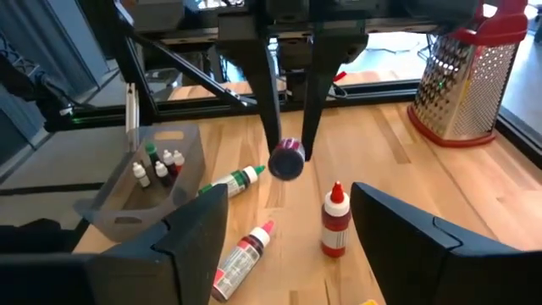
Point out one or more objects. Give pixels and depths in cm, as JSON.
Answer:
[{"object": "red-capped bottle", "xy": [335, 220], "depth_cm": 31.0}, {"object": "grey tray", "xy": [127, 199], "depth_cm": 47.8}, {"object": "green-striped bottle", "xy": [235, 180], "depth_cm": 44.4}]

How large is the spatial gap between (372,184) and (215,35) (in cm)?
36.2

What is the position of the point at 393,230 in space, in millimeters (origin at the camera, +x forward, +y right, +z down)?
(78, 35, 23)

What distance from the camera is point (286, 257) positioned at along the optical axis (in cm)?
36.3

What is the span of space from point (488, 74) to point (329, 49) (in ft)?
1.359

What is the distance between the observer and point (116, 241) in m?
0.403

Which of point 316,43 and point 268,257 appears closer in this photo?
point 316,43

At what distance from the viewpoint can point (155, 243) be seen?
2.42 inches

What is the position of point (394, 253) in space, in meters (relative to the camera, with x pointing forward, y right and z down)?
(0.077, 0.035, 0.029)

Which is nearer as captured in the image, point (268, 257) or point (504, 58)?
point (268, 257)

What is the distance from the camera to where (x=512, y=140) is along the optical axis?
480 mm

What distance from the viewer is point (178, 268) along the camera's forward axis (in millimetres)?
60

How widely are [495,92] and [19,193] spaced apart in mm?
2528

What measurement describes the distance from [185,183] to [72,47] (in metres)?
3.220

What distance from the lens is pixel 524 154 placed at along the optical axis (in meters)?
0.457

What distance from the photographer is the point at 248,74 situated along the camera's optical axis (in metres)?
0.164

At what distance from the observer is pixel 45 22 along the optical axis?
8.293ft
